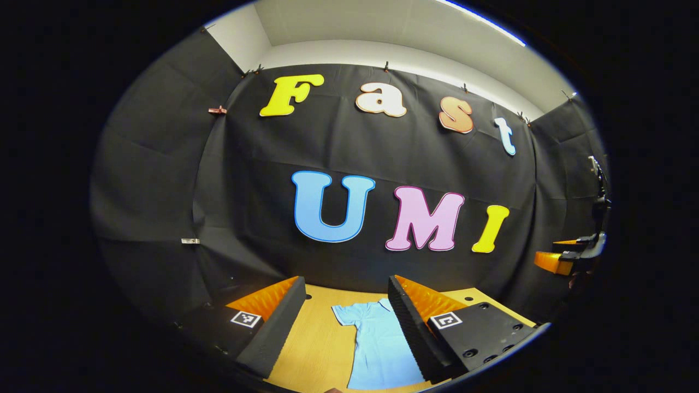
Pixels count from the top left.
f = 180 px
How far does the camera sit from the point at (494, 236)?
731mm
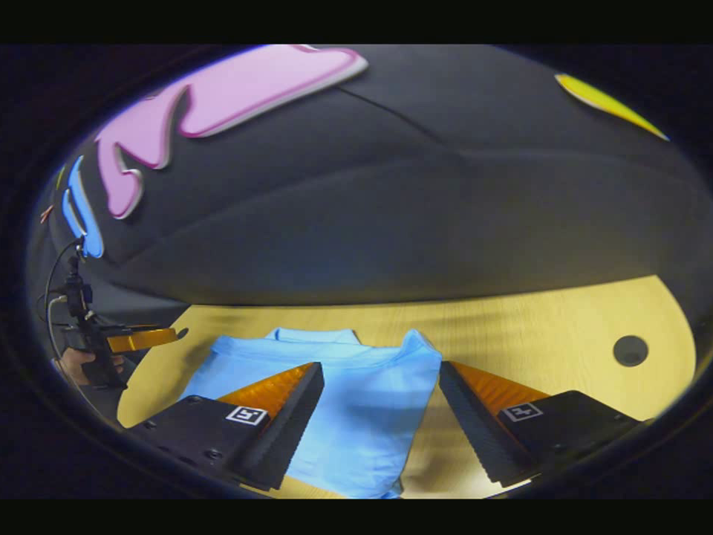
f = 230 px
How far does the camera sit from the point at (310, 374)?
121mm
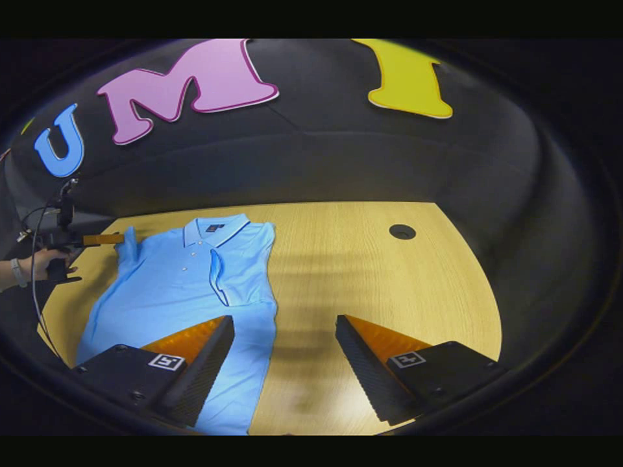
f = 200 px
How far does the camera sit from the point at (178, 177)?
394mm
